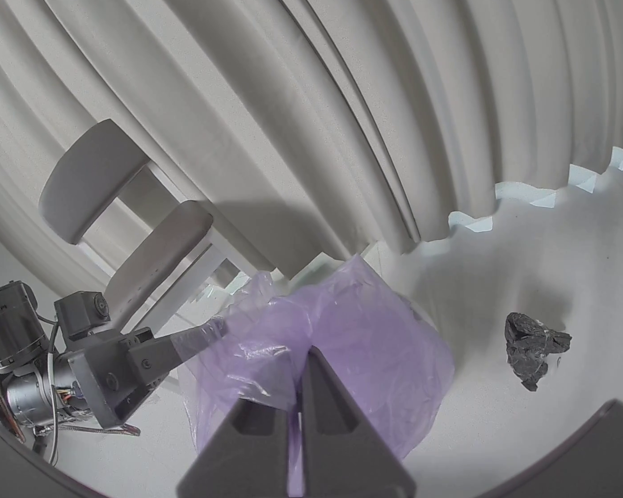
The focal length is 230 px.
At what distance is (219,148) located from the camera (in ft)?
1.696

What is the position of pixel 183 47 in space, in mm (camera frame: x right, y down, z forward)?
(-254, -405, 319)

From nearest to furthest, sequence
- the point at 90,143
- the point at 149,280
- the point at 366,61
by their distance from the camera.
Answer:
1. the point at 366,61
2. the point at 149,280
3. the point at 90,143

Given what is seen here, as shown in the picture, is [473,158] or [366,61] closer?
[366,61]

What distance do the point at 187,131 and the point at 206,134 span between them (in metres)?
0.049

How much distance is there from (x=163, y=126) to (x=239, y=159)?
0.209 m

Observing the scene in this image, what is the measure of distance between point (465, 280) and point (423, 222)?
17.6 centimetres

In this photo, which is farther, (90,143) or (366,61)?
(90,143)

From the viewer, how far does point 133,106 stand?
0.382 meters

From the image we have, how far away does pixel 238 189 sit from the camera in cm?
58.5

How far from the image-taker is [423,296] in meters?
0.547

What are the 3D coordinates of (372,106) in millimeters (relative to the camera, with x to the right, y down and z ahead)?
(117, -258, 371)

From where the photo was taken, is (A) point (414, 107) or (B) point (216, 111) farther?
(B) point (216, 111)

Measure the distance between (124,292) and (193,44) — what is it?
496 millimetres

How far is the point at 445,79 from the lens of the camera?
0.326m

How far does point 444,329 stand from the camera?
471 mm

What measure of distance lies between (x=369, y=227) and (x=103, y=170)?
81.2 centimetres

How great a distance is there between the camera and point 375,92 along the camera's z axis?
13.68 inches

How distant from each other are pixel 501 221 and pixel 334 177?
47.9cm

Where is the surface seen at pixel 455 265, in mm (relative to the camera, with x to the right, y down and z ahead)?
(372, 48, 548)

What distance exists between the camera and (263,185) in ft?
2.011

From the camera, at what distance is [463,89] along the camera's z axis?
32.5cm

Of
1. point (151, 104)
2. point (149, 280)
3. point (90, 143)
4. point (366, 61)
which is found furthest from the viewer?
point (90, 143)
